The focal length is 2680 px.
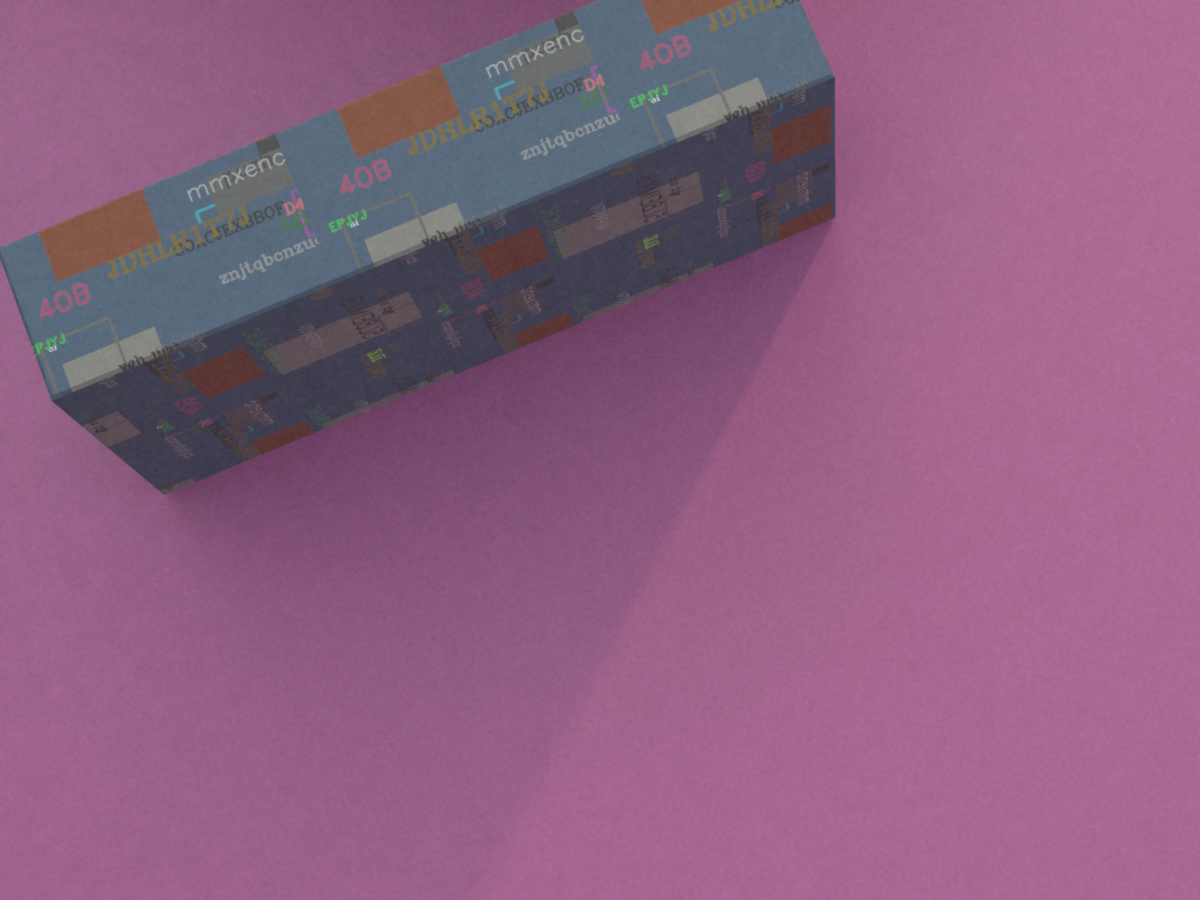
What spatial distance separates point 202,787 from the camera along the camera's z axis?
0.640 m

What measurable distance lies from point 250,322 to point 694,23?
0.372ft

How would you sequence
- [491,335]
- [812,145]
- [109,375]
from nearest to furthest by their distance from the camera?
[109,375]
[812,145]
[491,335]

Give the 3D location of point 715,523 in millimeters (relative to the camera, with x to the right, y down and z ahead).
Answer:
(28, 18, 643)

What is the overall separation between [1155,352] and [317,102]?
217mm

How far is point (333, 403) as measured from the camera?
0.640 meters

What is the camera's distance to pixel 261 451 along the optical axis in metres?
0.653

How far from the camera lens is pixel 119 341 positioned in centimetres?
56.3

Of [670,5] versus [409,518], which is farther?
[409,518]

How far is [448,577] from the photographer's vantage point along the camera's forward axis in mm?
646

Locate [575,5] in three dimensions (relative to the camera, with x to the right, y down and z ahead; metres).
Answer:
(-0.006, -0.112, 0.676)

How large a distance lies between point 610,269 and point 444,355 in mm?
46

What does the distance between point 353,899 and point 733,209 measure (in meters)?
0.185

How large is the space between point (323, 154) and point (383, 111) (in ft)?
0.052

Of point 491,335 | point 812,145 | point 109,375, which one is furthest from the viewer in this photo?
point 491,335

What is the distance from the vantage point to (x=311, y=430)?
0.653 m

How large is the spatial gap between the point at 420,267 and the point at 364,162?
2.5cm

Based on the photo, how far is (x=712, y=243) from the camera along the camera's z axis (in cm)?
63.8

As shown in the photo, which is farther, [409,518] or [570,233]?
[409,518]

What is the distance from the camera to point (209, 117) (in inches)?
26.68

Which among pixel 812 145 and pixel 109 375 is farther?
pixel 812 145

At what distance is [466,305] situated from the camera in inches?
24.00

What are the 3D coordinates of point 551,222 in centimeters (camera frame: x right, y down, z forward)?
(-1.0, -4.9, 57.9)
